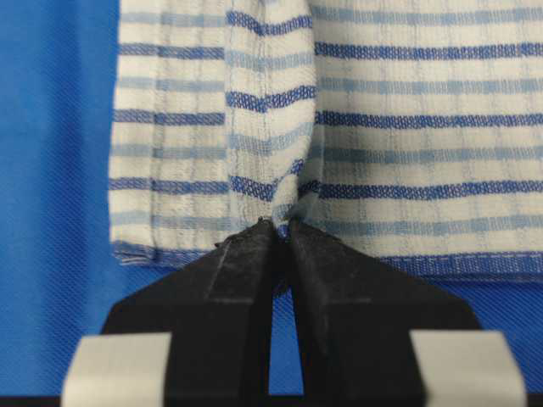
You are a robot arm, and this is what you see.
Measure the point at (73, 58) to the point at (214, 84), straight line. Give it in metres. Just the number.

0.059

For this image, determine the depth of the point at (34, 281). Give it in metres. Just the number.

0.202

Please estimate how far the point at (181, 115) lies from the point at (336, 231). Give it in metres. Just the number.

0.073

Quick sanity check: the point at (214, 84) more than 0.49 m out from the camera?

Nope.

Would you say the point at (73, 58) sits under 0.3 m away from the camera?

Yep.

Checking: how far is the point at (539, 77) from the point at (34, 281) (metres)? Just the number.

0.204

The point at (336, 231) — depth (metres)? Just the number.

0.200

